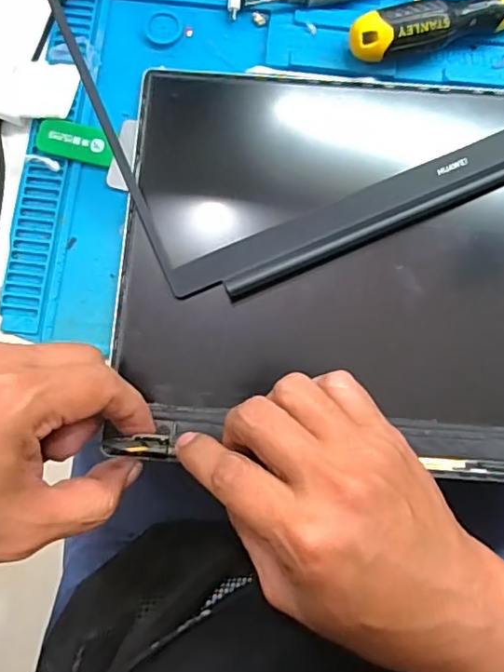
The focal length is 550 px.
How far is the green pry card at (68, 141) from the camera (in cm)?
33.1
